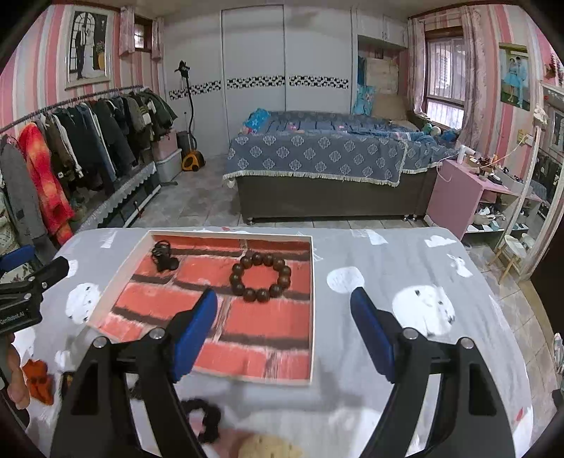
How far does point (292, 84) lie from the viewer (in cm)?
268.9

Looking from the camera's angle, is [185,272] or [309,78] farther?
[309,78]

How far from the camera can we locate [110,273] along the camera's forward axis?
330 mm

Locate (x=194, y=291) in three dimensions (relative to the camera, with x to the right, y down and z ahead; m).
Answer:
(-0.138, 0.094, 0.311)

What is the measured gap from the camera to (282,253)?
0.379m

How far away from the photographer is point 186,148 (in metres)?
2.838

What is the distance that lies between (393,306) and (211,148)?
11.649 feet

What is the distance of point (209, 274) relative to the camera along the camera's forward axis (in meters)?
0.340

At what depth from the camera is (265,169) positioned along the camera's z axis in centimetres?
144.3

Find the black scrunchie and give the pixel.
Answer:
(207, 418)

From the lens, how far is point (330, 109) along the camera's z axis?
9.562 ft

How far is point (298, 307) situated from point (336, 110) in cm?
337.8

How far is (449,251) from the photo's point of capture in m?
0.344

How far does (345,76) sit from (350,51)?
466 mm

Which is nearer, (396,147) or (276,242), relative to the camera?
(276,242)

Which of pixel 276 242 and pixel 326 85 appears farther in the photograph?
pixel 326 85

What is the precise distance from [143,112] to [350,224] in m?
2.251

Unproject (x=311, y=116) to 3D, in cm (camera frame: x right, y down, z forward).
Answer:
(40.4, -163.6, 276.9)
